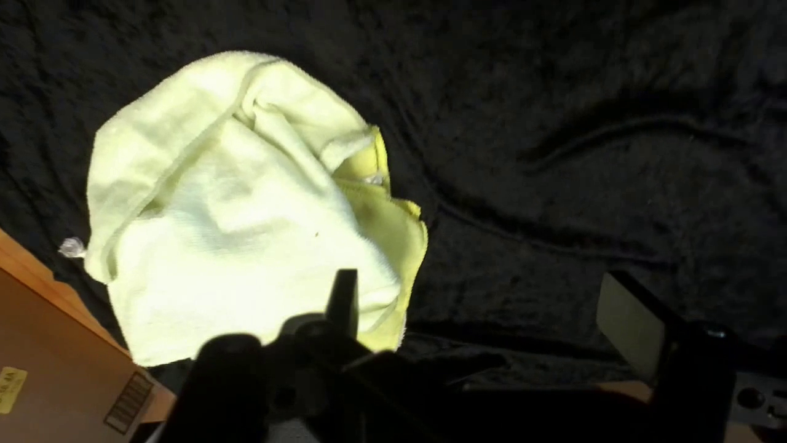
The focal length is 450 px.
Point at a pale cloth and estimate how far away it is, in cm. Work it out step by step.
Pixel: (227, 239)
Edges: (89, 216), (390, 195)
Size in the image = sqrt((390 - 89)^2 + (216 - 195)^2) = 302 px
Real size ≈ 22.0 cm
Distance from the camera = focal length * real size / size in the image = 450 * 22.0 / 302 = 32.8 cm
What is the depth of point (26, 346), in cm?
54.4
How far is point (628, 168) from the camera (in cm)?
34.9
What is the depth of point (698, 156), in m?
0.335
